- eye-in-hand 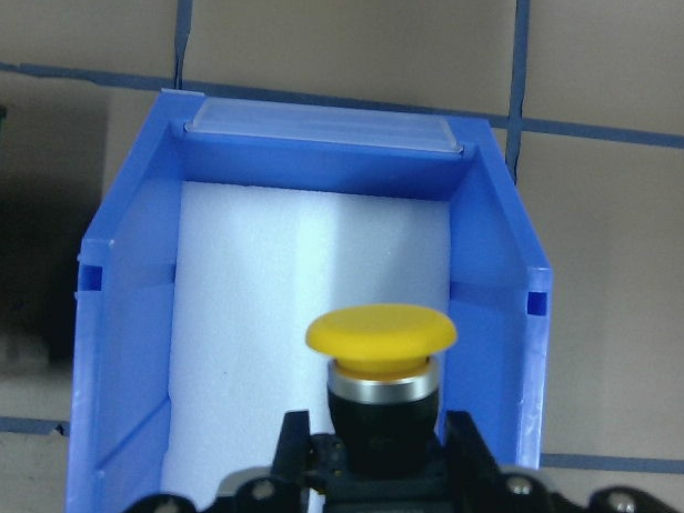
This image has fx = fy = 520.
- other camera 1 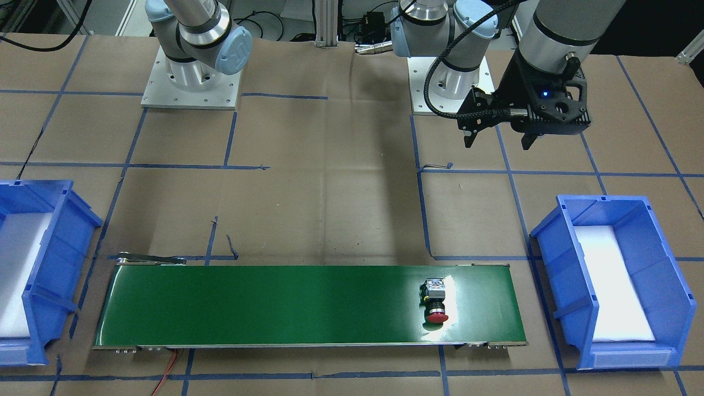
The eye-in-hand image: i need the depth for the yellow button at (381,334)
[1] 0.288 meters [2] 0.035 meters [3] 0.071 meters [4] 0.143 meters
[4]
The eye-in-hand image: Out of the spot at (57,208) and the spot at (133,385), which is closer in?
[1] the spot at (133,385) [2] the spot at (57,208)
[1]
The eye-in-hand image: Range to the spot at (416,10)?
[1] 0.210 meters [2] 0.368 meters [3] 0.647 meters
[2]
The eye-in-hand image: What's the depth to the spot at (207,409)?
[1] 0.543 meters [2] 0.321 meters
[2]
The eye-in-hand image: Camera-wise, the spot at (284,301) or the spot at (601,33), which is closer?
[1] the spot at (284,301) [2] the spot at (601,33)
[1]
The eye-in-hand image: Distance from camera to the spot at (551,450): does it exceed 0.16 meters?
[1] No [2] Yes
[2]
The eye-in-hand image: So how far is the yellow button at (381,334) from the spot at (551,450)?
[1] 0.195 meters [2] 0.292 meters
[2]
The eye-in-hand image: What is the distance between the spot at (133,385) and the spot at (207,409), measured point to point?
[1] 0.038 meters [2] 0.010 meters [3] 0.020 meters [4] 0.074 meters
[4]
